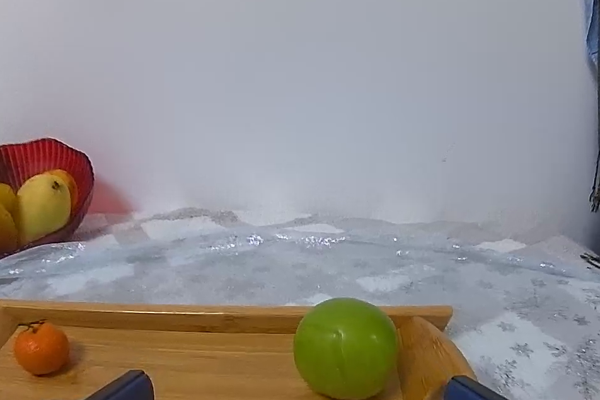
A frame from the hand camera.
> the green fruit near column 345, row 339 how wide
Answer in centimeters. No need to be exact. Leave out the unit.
6
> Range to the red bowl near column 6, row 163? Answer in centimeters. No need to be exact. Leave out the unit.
60
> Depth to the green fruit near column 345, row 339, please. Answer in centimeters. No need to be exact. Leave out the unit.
25
